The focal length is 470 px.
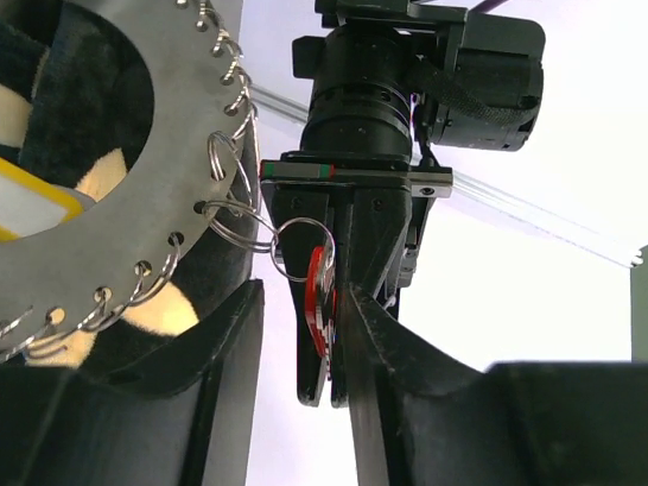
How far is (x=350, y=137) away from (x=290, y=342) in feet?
1.964

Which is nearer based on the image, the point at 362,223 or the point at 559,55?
the point at 362,223

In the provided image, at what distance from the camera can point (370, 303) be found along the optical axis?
0.398 ft

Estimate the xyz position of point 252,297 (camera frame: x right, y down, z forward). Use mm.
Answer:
(-19, 15, 125)

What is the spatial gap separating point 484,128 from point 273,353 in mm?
585

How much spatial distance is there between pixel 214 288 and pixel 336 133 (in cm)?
16.0

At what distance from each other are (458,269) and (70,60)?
2.577ft

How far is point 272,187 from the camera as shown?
0.607ft

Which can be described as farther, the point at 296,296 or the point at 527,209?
the point at 527,209

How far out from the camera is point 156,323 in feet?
0.969

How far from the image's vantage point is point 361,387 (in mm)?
91

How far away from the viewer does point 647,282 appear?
0.976 metres

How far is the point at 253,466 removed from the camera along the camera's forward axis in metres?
0.677

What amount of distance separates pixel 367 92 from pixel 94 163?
0.541 ft

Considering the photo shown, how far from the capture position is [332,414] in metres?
0.737

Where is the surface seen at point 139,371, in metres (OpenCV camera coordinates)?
(-0.031, 0.022, 0.077)

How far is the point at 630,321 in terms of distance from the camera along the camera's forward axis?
983mm

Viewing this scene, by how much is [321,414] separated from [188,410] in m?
0.720

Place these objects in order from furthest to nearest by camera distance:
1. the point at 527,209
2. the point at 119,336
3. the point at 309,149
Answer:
the point at 527,209 → the point at 119,336 → the point at 309,149

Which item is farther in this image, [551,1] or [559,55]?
[559,55]

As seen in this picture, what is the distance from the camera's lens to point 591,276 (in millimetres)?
962

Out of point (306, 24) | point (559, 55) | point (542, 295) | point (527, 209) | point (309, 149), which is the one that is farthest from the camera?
point (527, 209)

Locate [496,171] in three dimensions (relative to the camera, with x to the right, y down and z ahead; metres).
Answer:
(0.344, -0.142, 0.939)
